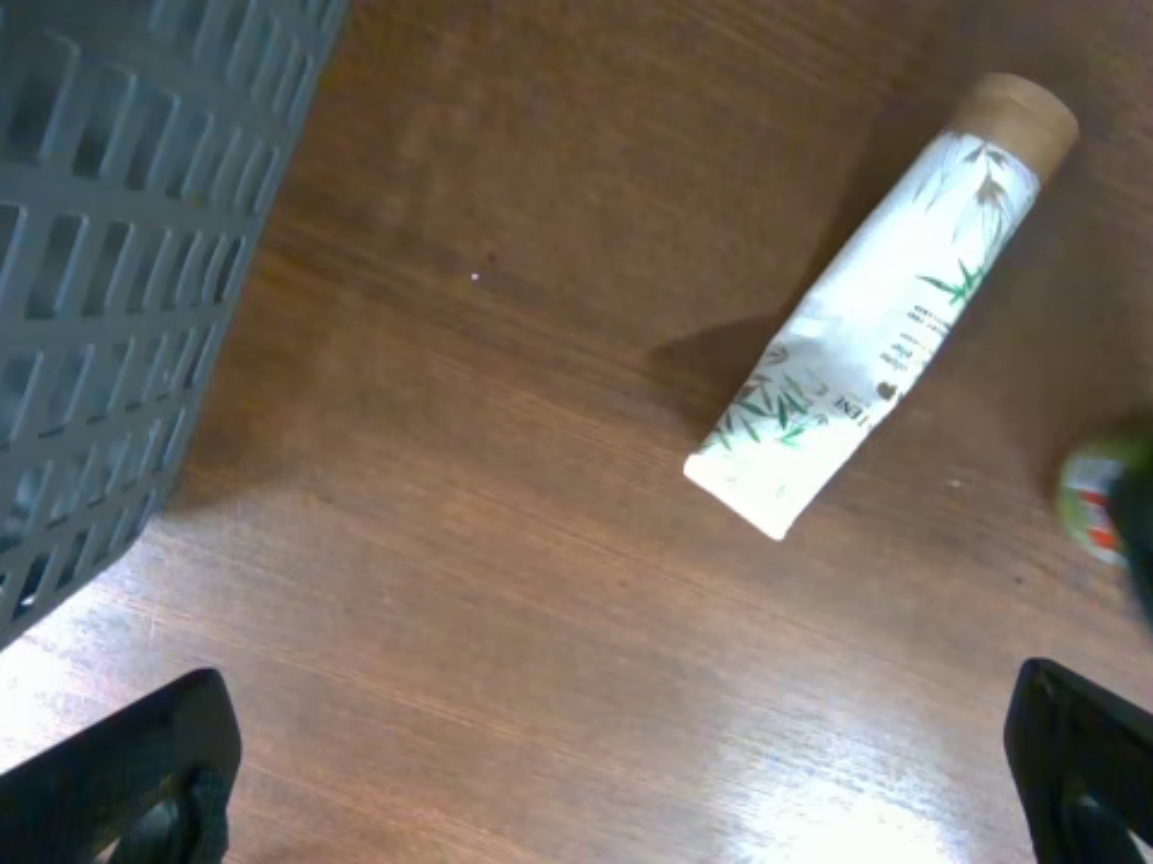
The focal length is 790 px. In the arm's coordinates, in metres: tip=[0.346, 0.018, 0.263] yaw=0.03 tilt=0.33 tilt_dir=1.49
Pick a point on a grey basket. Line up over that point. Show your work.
Grey basket: pixel (78, 126)
Spot straight below the gripper: (604, 431)
Offset right in the image ≈ -0.122 m
Offset up in the image ≈ 0.092 m
Image right, in the arm's axes = (cos(yaw), sin(yaw)) = (cos(0.03), sin(0.03)) = (1.000, 0.030)
Image up, in the arm's axes = (-sin(yaw), cos(yaw)) = (-0.030, 1.000)
Move = offset right · image right + offset up · image up = -0.122 · (1.000, 0.030) + 0.092 · (-0.030, 1.000) = (-0.125, 0.088) m
Goal = tip + move = (0.346, 0.018) + (-0.125, 0.088) = (0.221, 0.106) m
Distance to move = √((-0.125)² + 0.088²) = 0.153 m
Lined up already (within 0.02 m)? 0.153 ≥ 0.02, so no
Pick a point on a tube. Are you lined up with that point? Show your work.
Tube: pixel (853, 347)
Spot straight below the gripper: (604, 431)
Offset right in the image ≈ 0.106 m
Offset up in the image ≈ 0.040 m
Image right, in the arm's axes = (cos(yaw), sin(yaw)) = (cos(0.03), sin(0.03)) = (1.000, 0.030)
Image up, in the arm's axes = (-sin(yaw), cos(yaw)) = (-0.030, 1.000)
Move = offset right · image right + offset up · image up = 0.106 · (1.000, 0.030) + 0.040 · (-0.030, 1.000) = (0.105, 0.043) m
Goal = tip + move = (0.346, 0.018) + (0.105, 0.043) = (0.451, 0.061) m
Distance to move = √(0.105² + 0.043²) = 0.113 m
Lined up (within 0.02 m)? 0.113 ≥ 0.02, so no
